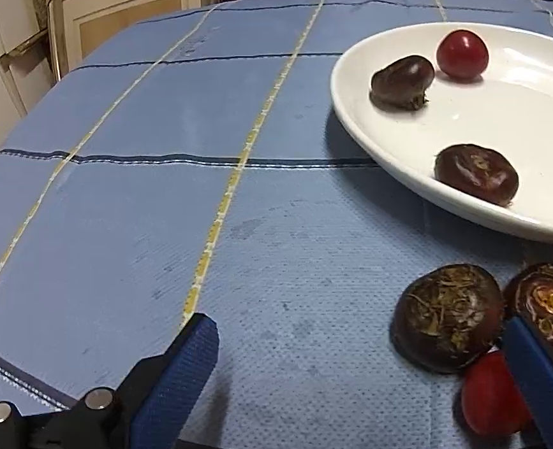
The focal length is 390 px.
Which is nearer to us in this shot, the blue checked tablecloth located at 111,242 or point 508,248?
Point 508,248.
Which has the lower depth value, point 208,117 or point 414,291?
Point 414,291.
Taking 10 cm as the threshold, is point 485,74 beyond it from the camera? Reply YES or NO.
YES.
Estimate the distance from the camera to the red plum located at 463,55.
24 cm.
